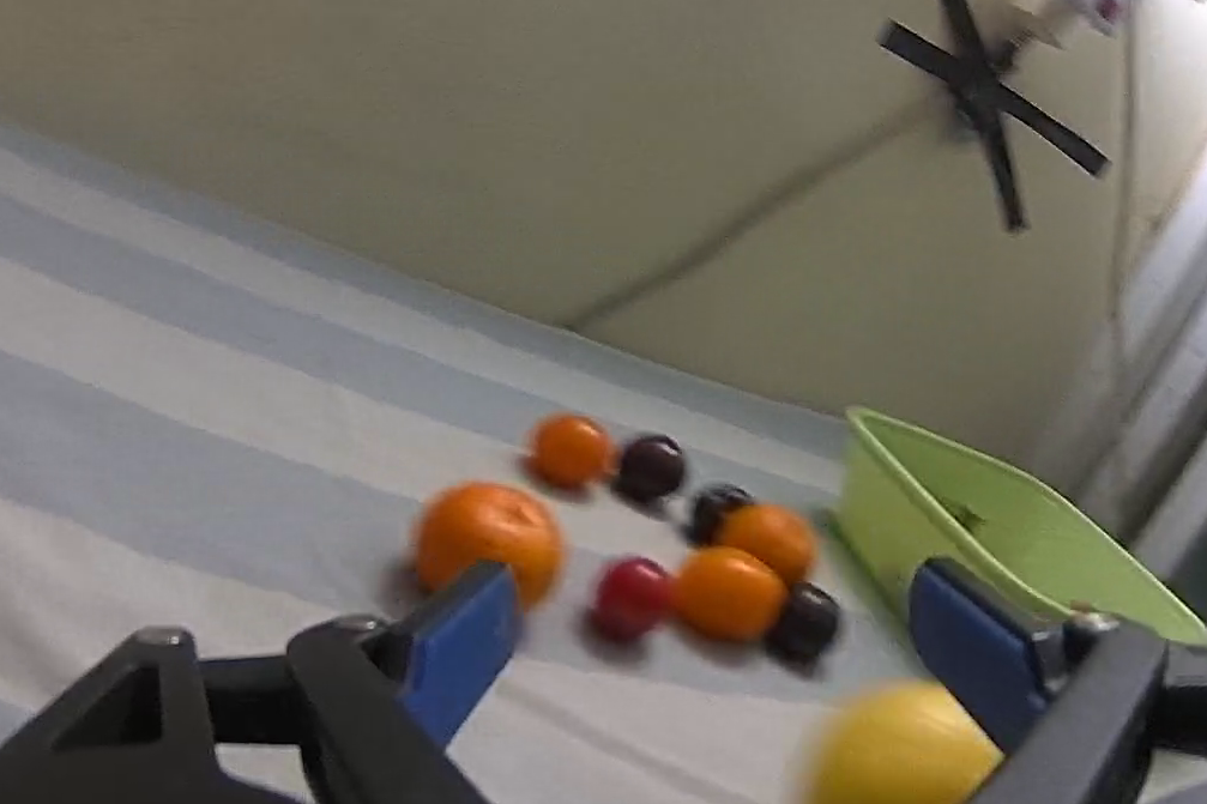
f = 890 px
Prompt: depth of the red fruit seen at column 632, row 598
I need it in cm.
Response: 24.6

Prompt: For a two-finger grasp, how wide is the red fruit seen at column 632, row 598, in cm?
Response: 2.2

